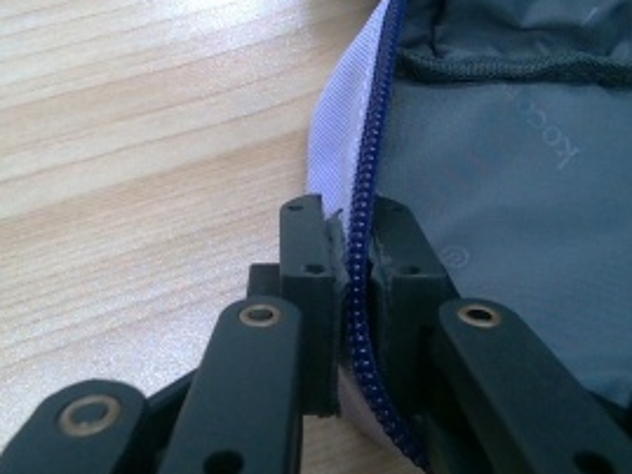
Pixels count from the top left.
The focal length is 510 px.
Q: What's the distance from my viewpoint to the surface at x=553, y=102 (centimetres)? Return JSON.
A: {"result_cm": 13.2}
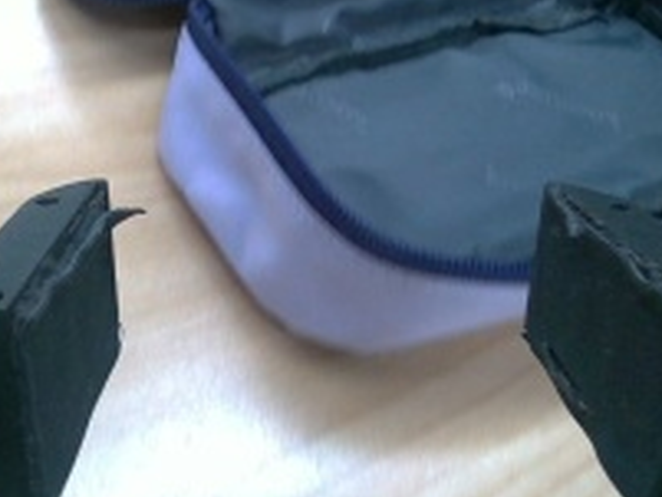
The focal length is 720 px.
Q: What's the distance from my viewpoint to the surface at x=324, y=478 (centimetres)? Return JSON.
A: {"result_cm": 16.1}
